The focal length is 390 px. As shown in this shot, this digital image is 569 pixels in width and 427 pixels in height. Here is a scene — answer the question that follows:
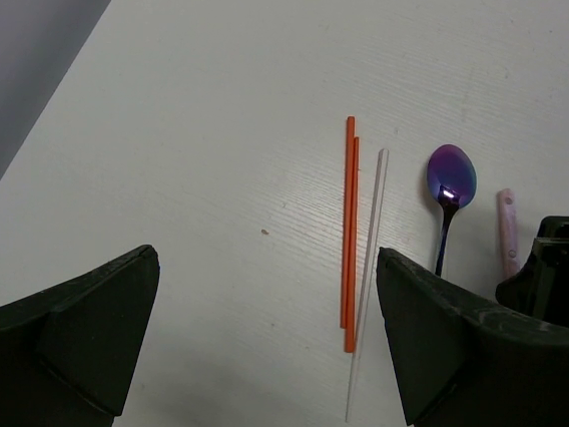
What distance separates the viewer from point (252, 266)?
13.51 inches

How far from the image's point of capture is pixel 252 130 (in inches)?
14.51

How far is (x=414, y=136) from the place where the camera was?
1.187 ft

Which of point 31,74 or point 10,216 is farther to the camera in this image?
point 31,74

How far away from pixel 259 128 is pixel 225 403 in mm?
241

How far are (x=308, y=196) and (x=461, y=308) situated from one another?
0.27 metres

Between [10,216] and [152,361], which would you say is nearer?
[152,361]

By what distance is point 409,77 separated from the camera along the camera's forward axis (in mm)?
374

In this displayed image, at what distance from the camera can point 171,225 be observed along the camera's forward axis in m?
0.35

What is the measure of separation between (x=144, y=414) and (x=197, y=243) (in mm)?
148

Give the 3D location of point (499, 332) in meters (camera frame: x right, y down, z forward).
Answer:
(0.038, 0.021, 0.069)

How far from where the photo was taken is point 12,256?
354 mm

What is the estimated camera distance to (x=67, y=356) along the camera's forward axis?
87 mm

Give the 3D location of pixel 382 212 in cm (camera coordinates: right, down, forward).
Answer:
(8.6, 0.0, 34.9)

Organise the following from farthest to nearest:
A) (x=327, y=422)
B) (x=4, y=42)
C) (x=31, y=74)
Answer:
(x=31, y=74) > (x=4, y=42) > (x=327, y=422)

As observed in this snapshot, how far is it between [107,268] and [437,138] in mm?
323

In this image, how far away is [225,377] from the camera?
12.84 inches

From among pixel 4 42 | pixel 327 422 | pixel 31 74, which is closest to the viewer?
pixel 327 422

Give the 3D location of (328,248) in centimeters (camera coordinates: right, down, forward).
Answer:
(3.8, 3.0, 34.4)

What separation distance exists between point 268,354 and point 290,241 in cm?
9.7

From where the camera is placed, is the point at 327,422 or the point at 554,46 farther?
the point at 554,46

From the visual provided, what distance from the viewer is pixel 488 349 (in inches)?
2.68

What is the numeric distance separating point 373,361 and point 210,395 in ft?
0.45
